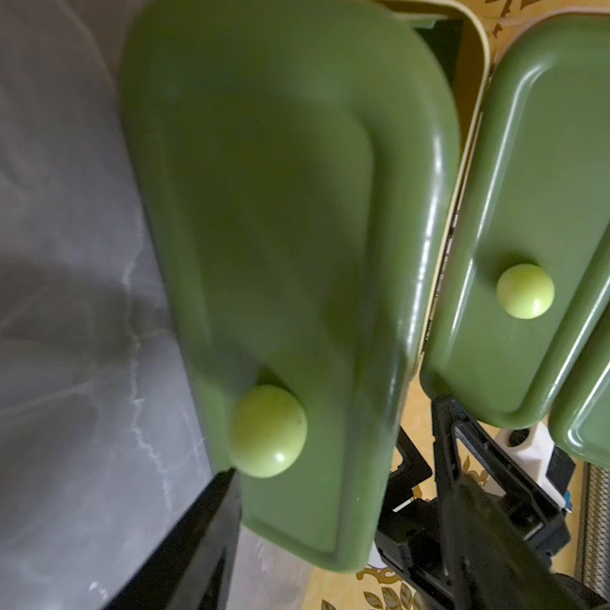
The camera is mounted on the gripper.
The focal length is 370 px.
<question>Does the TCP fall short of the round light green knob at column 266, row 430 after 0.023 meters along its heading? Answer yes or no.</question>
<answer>no</answer>
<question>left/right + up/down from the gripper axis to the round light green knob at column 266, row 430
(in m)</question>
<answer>Just 0.019 meters to the left and 0.011 meters up.</answer>
